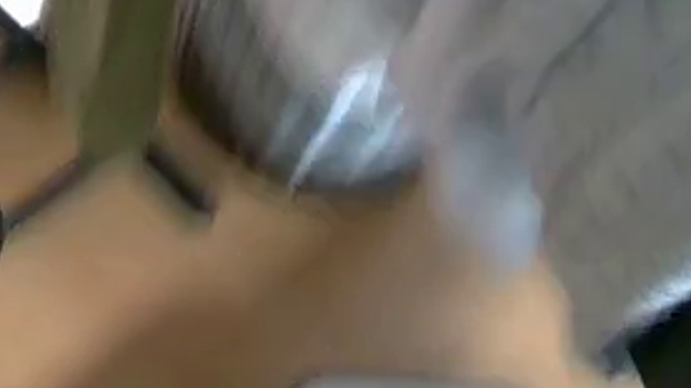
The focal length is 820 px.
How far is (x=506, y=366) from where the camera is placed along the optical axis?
0.883 metres

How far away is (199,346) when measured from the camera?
31.53 inches

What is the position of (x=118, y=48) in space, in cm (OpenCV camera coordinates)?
(-13.2, -8.4, 46.7)

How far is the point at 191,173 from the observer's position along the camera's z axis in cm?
87.5

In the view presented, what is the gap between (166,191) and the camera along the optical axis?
34.28 inches

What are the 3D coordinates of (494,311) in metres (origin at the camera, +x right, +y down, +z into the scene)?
(0.156, 0.129, 0.912)

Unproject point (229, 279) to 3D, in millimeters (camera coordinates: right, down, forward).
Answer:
(-125, 89, 844)

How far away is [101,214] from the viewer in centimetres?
83.9

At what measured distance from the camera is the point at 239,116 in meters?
0.775

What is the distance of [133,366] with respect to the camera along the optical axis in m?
0.773

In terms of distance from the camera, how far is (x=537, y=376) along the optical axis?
889 mm

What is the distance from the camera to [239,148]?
32.72 inches

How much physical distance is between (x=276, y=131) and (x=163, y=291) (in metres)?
0.208

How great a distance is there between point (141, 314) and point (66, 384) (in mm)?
102
